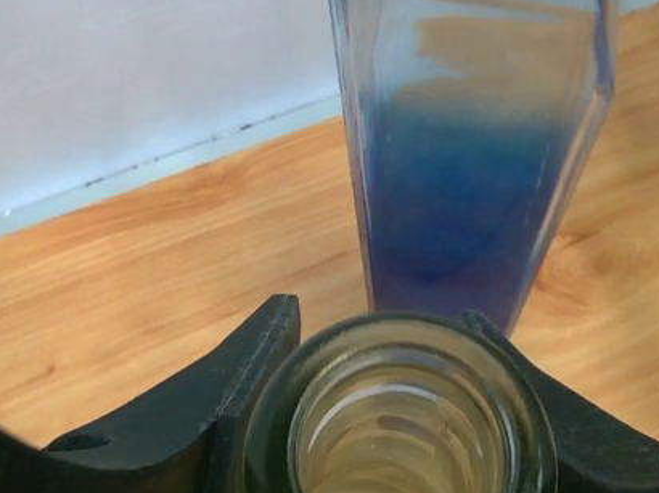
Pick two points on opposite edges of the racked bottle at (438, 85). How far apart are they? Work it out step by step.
Physical size ≈ 5.7 cm
Opposite edges: (341, 84), (611, 88)
Apparent size = √((611 − 341)² + (88 − 84)²) = 270 px
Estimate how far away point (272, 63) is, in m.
0.422
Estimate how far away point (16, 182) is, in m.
0.419
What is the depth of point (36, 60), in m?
0.352
